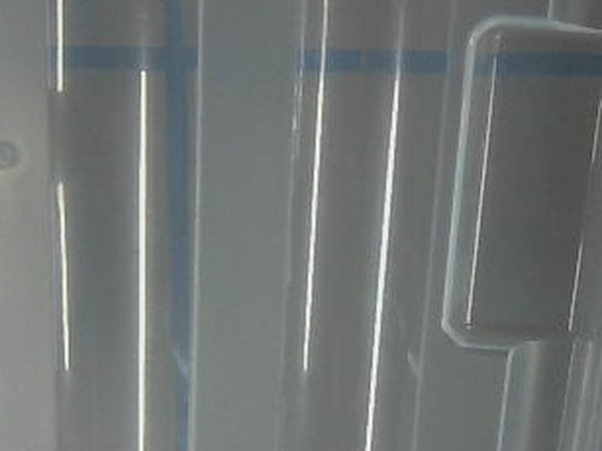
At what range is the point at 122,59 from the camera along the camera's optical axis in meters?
0.415

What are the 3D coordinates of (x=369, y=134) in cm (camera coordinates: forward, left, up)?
(41.7, -3.2, 4.2)

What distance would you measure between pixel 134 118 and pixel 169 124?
0.016 meters

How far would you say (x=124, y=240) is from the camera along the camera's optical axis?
17.20 inches

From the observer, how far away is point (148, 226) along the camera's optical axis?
0.434 metres

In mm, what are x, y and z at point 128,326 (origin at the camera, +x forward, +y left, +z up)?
(448, 82, -49)

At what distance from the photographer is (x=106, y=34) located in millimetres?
413

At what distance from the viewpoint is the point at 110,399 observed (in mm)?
459

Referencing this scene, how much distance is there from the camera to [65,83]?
419 mm

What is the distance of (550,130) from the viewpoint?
404mm

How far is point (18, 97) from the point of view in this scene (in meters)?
0.416

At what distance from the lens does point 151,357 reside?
1.482 feet

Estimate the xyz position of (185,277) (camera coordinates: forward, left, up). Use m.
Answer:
(0.439, 0.054, -0.025)
